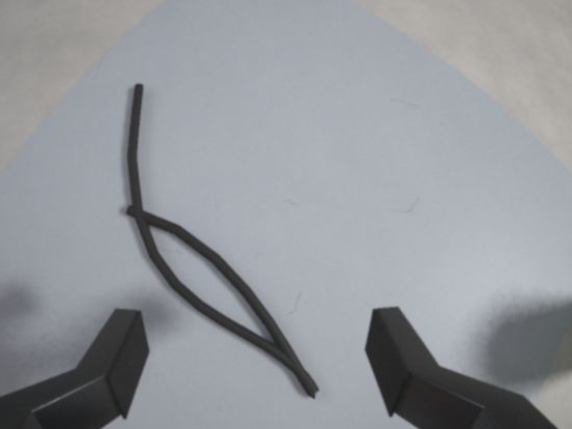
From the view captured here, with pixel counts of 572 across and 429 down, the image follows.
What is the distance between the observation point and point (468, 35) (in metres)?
0.241

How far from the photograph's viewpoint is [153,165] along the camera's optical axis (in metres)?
0.184

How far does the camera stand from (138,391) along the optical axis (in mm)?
156

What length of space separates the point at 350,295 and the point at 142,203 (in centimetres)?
12.1

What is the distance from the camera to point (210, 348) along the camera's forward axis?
167 mm

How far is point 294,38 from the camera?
21.5cm

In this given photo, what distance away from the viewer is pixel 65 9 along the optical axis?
0.673ft

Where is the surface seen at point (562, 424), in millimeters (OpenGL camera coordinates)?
(210, -155, -177)

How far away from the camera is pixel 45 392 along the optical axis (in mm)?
61

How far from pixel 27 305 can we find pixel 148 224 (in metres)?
0.088

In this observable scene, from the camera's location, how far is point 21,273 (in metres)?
0.161

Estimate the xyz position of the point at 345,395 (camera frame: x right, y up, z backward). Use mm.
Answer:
(33, -95, -169)

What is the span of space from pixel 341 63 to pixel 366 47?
1.03 inches

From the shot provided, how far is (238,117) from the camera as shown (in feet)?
0.645

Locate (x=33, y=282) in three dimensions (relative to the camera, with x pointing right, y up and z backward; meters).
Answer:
(-0.140, -0.039, -0.161)
